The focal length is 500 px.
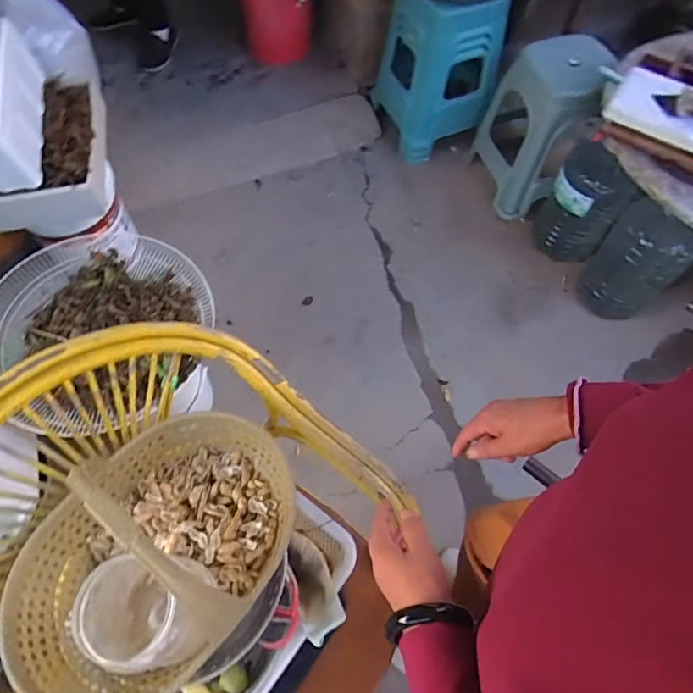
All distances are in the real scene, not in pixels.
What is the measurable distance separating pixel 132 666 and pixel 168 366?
0.414 m

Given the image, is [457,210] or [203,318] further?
[457,210]

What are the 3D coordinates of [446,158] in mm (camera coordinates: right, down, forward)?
(353, -660, 1758)

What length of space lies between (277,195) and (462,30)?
759 mm

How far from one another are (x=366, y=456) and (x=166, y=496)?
0.323 meters

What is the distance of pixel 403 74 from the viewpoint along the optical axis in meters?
1.702

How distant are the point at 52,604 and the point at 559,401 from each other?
2.386ft

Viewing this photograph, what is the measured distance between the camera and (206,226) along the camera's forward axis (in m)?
1.625

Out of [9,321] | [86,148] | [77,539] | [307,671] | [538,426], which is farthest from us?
[86,148]

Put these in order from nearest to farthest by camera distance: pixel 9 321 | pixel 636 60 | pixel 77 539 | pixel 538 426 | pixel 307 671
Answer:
1. pixel 538 426
2. pixel 77 539
3. pixel 307 671
4. pixel 9 321
5. pixel 636 60

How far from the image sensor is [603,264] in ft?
4.941

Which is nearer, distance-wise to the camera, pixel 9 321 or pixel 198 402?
pixel 9 321

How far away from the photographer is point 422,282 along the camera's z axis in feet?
5.348

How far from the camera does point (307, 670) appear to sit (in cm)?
84.1

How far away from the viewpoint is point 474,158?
173.2cm

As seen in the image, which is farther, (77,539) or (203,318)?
(203,318)

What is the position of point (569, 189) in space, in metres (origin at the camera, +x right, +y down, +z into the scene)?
(0.635, -0.447, 1.422)

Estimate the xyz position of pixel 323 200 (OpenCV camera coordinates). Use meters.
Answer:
(-0.081, -0.506, 1.729)

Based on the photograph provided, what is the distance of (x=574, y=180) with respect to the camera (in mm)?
1418

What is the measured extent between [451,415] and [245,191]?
3.324 ft

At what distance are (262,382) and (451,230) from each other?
110.7cm

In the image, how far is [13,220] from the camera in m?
1.267

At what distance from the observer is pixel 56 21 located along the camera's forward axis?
1.540 metres
